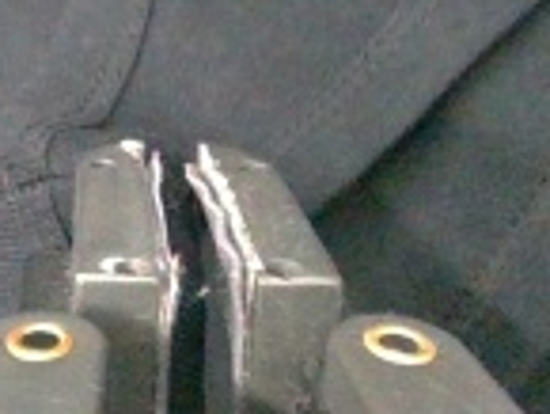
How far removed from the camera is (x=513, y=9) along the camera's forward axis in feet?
0.338

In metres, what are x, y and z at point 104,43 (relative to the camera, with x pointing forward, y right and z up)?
(0.142, -0.030, 0.029)

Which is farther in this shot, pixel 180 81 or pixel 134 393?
pixel 180 81

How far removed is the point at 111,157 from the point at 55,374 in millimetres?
48

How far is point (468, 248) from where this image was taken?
0.103 metres

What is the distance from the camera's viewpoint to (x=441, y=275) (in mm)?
103

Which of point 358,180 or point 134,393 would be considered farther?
point 358,180

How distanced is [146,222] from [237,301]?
0.015 m

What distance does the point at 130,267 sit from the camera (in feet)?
0.259

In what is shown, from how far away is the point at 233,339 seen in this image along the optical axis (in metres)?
0.081

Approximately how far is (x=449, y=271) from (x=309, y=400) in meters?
0.031

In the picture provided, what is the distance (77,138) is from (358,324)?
78 mm

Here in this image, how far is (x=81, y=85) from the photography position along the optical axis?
14.1 centimetres

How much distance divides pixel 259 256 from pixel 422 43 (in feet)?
0.141

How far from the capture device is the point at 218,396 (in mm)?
87

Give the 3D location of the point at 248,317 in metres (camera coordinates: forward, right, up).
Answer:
(0.077, -0.003, -0.010)

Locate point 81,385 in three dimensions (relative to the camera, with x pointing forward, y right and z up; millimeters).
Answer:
(63, -15, -14)

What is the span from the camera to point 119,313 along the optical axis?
7.7 centimetres

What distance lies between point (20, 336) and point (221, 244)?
0.083 ft

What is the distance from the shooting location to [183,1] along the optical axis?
0.442 feet
